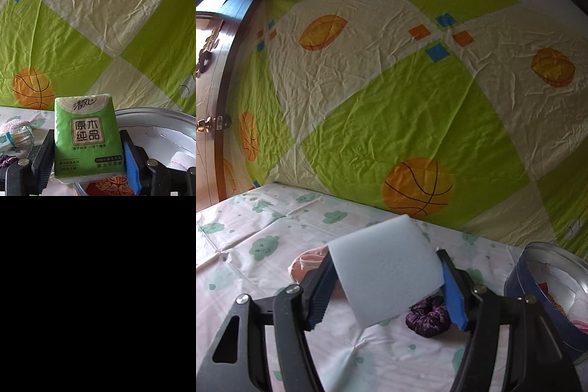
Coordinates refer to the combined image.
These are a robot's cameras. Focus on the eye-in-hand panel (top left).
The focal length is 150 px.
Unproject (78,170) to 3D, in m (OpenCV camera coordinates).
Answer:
(-0.012, 0.047, 0.088)

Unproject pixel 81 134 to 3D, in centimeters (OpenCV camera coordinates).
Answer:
(-1.1, 2.5, 10.0)

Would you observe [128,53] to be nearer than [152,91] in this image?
Yes

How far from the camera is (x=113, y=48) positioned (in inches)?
13.73

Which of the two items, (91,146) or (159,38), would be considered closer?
(91,146)

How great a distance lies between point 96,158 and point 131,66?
0.321m

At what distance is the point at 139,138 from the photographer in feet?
1.050

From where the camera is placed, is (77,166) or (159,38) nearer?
(77,166)

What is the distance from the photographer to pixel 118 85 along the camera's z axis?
15.95 inches

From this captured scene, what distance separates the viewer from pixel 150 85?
39.4cm

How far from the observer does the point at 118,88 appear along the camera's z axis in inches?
16.10

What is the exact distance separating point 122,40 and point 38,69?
23.6 cm

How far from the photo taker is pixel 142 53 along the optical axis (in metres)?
0.358

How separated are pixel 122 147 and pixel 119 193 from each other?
106mm

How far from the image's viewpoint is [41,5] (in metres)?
0.316

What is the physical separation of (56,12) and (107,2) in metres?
0.128

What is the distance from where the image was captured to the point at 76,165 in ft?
0.292
